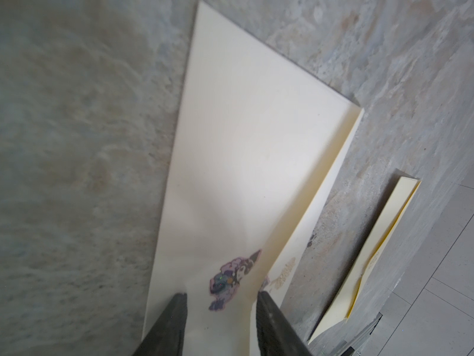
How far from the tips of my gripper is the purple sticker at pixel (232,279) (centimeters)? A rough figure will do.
approx 2 centimeters
